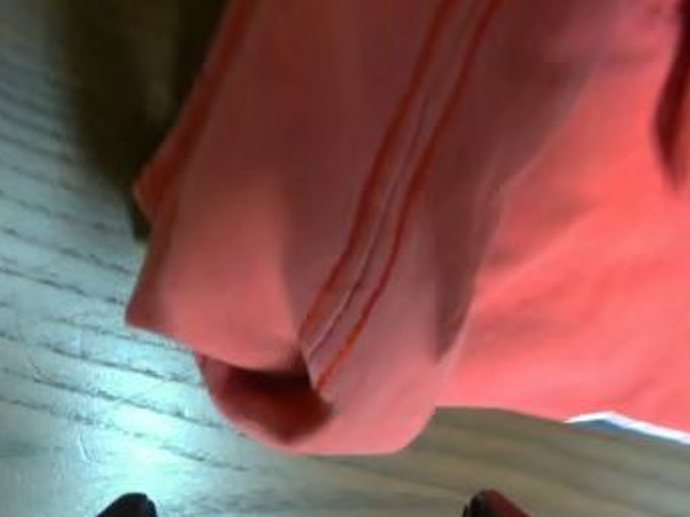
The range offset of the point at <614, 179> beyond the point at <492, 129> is 0.031 meters.
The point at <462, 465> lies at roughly 0.172 meters from the camera.
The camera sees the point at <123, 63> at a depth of 0.114 meters.
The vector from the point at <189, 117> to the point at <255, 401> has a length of 0.051 meters.
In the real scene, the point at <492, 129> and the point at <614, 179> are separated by 0.043 meters, point to point.
